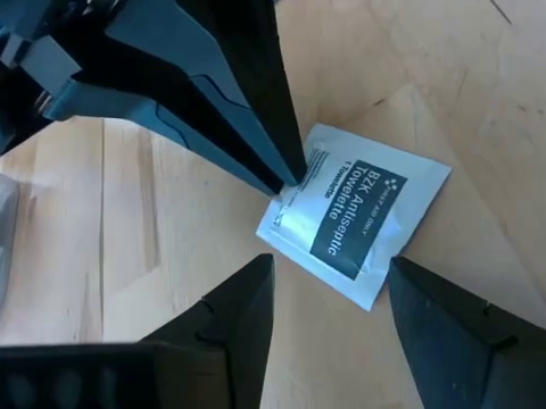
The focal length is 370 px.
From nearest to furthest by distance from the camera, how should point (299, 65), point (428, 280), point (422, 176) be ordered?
point (428, 280) → point (422, 176) → point (299, 65)

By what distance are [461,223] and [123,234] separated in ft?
0.526

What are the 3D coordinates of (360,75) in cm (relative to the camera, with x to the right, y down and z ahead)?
(3.3, -4.8, 13.6)

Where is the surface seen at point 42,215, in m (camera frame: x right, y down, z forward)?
(-0.154, 0.007, 0.258)

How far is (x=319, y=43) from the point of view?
154mm

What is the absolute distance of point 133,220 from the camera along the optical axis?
193 millimetres

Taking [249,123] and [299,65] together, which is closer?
[249,123]

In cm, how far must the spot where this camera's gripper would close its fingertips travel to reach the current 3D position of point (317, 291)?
1.4

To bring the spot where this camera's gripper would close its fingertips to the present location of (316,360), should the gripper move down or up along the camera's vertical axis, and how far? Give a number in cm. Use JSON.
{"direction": "down", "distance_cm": 2.8}

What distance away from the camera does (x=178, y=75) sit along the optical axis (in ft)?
0.390

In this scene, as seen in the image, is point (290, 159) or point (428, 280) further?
point (290, 159)

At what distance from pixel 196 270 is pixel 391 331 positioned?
0.085m

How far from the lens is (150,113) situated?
0.118 meters

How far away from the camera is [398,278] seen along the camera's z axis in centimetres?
9.4

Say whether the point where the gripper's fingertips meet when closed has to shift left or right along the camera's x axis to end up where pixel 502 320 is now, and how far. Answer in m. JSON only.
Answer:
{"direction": "right", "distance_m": 0.024}

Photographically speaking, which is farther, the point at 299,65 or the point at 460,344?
the point at 299,65

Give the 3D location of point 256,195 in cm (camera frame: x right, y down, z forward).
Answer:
(-0.6, -0.3, 14.8)

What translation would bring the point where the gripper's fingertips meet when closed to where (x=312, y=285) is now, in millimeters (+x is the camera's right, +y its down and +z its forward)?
(-6, 7, 12)

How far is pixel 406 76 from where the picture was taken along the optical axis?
123 millimetres

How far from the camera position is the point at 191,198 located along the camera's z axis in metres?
0.171

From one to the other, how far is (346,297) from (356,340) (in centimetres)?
1.3

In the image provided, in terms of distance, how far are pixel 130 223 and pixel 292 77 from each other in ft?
0.360

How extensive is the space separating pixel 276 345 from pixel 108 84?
0.095 m

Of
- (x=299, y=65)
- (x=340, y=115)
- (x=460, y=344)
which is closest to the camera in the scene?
(x=460, y=344)

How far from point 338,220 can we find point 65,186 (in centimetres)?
20.7

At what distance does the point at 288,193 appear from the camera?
0.133m

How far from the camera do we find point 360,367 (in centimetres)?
10.3
